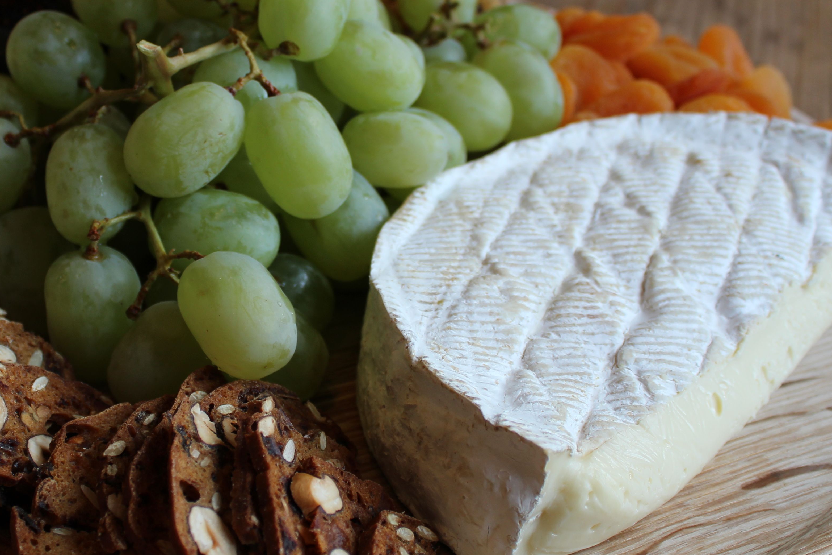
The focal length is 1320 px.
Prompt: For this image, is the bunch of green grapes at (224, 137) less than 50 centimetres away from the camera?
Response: yes

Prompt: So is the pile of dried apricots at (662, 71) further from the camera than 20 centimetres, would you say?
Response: yes

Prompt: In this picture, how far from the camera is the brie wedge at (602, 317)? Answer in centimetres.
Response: 27 centimetres or so.

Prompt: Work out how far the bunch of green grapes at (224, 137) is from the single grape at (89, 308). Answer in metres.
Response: Close to 0.05 metres.

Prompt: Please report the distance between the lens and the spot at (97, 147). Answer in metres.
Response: Approximately 0.29 metres.

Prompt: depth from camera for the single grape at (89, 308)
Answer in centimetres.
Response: Its depth is about 29 centimetres.

